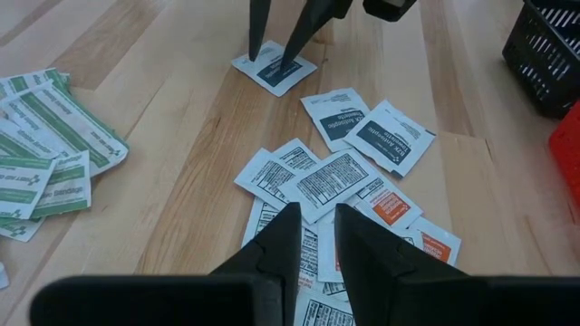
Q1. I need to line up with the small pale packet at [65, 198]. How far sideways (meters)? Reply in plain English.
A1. I need to move sideways to line up with the small pale packet at [65, 198], and the move is 0.134 meters to the left.

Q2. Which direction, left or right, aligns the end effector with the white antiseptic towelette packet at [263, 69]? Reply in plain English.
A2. With respect to the fingers, the white antiseptic towelette packet at [263, 69] is located on the left.

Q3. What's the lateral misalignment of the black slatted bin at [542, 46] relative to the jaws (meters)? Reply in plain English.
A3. Relative to the jaws, the side-to-side position of the black slatted bin at [542, 46] is 0.202 meters to the right.

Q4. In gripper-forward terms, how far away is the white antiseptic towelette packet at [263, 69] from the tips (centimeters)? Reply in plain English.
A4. Counting only the direction the gripper points, the white antiseptic towelette packet at [263, 69] is ahead of the jaw tips by 16.6 centimeters.

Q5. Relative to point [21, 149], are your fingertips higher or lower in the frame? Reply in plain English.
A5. In the frame, the fingertips appear lower than point [21, 149].

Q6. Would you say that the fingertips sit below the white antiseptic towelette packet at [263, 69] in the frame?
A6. Yes.

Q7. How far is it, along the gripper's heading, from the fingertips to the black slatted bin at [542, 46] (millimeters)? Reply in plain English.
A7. The forward distance from the fingertips along the gripper's pointing direction to the black slatted bin at [542, 46] is 168 millimeters.

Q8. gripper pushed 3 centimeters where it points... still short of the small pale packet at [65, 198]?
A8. Yes

